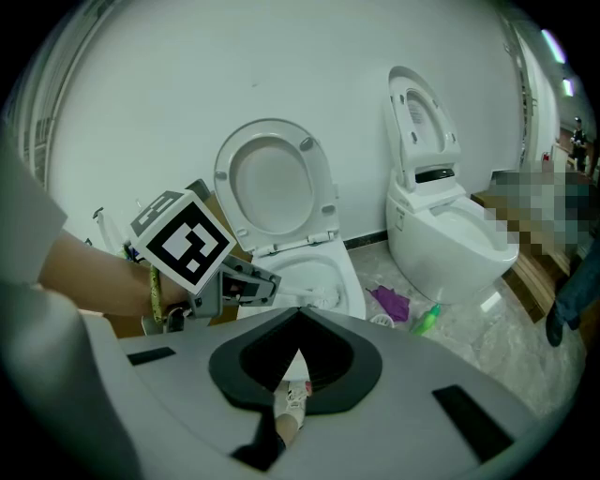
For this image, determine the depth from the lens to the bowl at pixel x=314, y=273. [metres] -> 0.537 m.
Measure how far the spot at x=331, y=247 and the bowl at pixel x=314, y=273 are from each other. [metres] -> 0.128 m.
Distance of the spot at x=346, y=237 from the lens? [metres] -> 0.912 m.
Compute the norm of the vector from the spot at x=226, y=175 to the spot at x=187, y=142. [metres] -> 0.466 m.
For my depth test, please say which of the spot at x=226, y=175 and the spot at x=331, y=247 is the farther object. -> The spot at x=331, y=247.
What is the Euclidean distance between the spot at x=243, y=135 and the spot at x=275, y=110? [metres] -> 0.324 m.
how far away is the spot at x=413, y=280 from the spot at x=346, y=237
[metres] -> 0.477 m.
